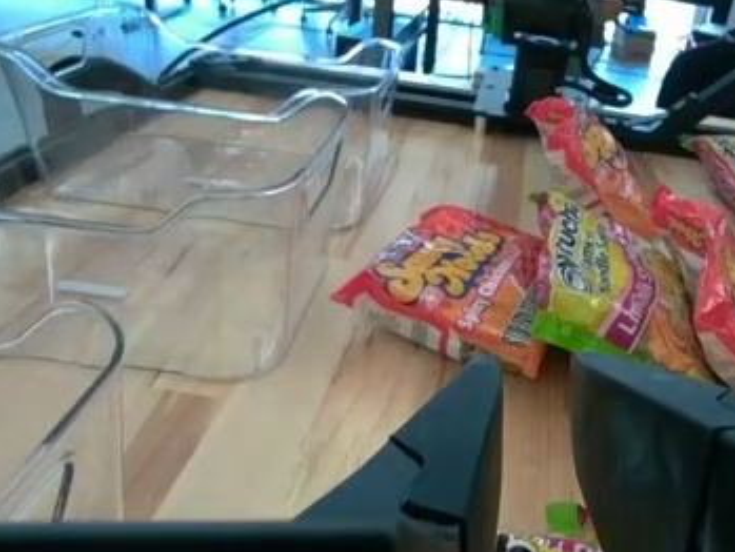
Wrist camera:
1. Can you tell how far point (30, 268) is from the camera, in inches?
17.3 inches.
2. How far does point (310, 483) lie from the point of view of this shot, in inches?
It's roughly 11.7 inches from the lens.
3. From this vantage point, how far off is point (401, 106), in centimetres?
Its depth is about 76.6 centimetres.
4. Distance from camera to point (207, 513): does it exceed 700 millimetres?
No
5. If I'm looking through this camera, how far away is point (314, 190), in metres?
The camera is 0.361 metres from point (314, 190).
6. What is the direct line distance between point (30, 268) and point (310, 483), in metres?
The distance is about 0.245 metres.
